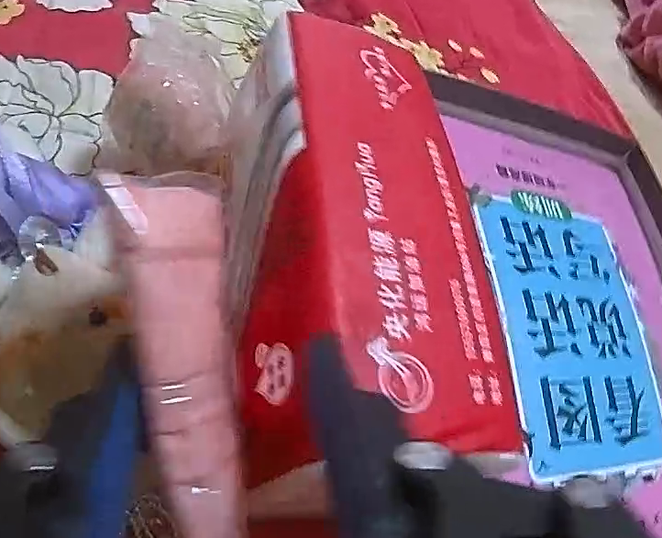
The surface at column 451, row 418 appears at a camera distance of 6 inches.
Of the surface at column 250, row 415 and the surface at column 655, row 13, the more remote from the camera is the surface at column 655, row 13.
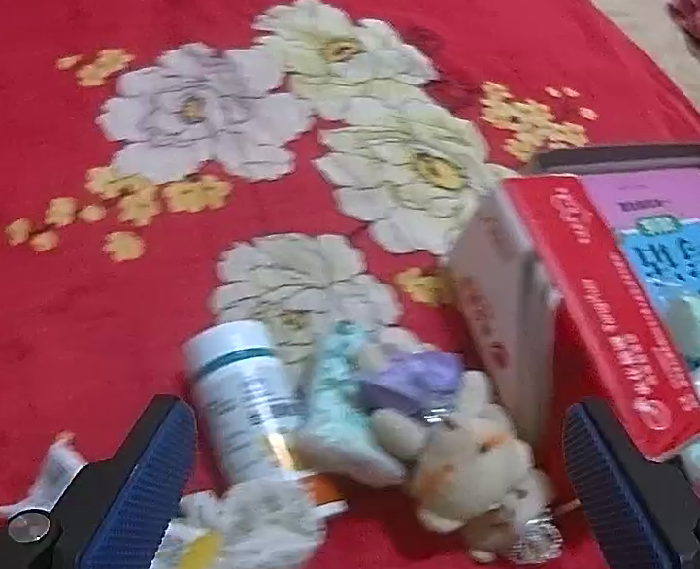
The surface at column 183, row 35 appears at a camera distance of 19 inches.
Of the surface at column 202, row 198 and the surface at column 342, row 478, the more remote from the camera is the surface at column 202, row 198.
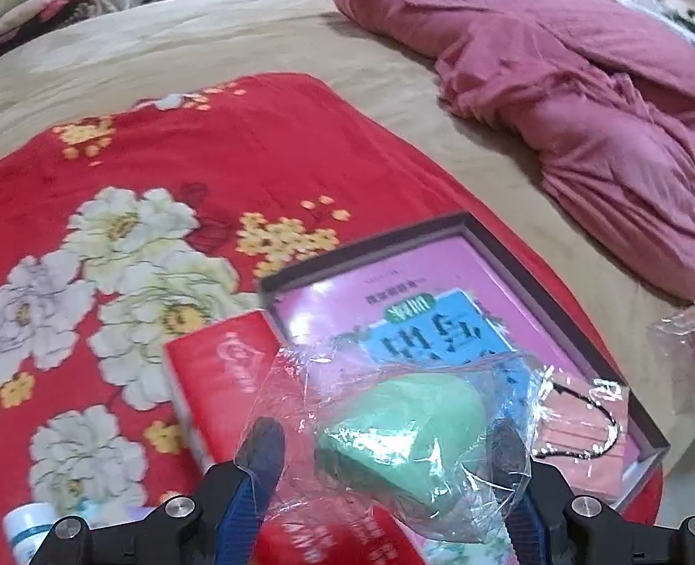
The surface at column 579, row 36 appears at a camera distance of 24 inches.
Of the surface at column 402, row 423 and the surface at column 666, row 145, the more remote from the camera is the surface at column 666, row 145.
